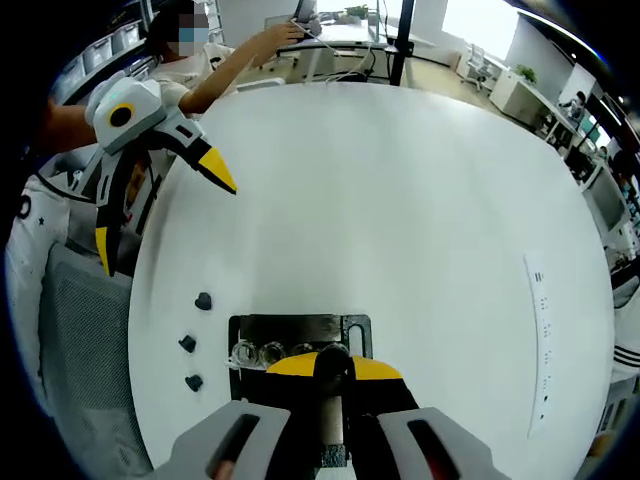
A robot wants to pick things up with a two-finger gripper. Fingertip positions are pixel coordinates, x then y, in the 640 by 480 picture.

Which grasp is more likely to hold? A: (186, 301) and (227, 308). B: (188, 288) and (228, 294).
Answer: A

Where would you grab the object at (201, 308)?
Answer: [[184, 306], [229, 297]]

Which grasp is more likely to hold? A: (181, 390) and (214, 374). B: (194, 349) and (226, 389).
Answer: A

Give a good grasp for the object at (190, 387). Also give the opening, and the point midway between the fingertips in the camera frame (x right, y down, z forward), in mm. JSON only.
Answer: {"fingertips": [[187, 389], [205, 374]], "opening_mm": 36, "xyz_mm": [-143, 137, 162]}

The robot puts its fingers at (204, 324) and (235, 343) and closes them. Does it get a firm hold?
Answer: No

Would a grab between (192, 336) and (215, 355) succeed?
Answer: No

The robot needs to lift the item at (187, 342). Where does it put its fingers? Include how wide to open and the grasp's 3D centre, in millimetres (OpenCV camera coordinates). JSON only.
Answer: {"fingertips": [[181, 333], [197, 356]], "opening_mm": 34, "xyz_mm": [-153, 98, 178]}

